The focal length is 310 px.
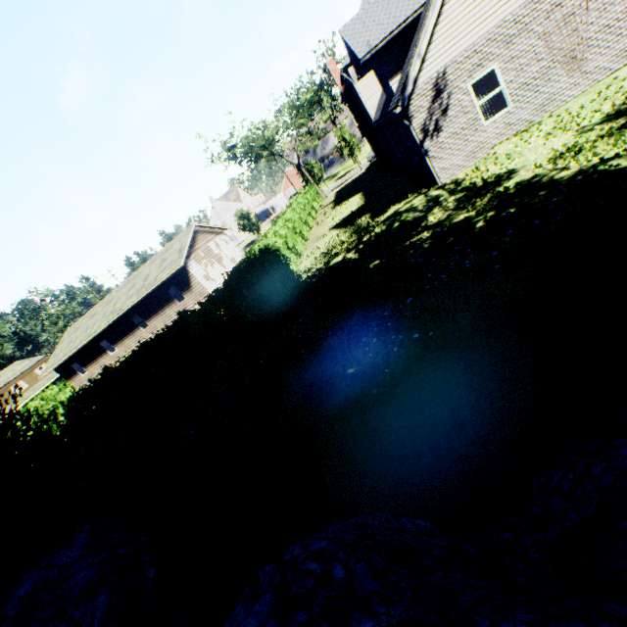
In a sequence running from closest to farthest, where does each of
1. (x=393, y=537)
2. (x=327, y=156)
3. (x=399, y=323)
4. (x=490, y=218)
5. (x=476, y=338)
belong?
(x=393, y=537)
(x=476, y=338)
(x=399, y=323)
(x=490, y=218)
(x=327, y=156)

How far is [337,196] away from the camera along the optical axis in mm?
33812

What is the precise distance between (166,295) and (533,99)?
2688 centimetres

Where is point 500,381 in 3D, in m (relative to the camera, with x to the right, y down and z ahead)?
(2.55, 0.93, 4.28)

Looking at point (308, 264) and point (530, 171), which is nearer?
point (530, 171)

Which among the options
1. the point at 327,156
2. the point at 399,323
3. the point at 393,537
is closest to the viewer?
the point at 393,537

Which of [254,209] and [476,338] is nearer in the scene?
[476,338]

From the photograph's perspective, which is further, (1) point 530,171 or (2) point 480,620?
(1) point 530,171

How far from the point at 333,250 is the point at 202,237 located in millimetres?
19320

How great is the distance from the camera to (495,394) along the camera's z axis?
162 inches

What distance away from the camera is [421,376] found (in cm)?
521

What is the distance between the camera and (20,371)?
56.8 m

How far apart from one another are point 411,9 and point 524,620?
51.6 feet

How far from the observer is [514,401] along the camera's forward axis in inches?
154

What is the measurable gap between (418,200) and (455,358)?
28.4ft

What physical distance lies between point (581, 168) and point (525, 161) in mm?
2549

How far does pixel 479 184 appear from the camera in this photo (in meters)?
10.2

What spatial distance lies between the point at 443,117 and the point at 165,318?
1024 inches

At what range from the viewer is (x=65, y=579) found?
2723 mm

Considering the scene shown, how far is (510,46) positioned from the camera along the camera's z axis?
34.5 feet

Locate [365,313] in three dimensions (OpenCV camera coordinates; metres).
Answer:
(1.38, 0.01, 8.27)

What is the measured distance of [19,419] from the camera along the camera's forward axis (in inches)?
211

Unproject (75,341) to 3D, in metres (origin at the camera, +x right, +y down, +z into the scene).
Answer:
(-23.29, 2.74, 30.73)
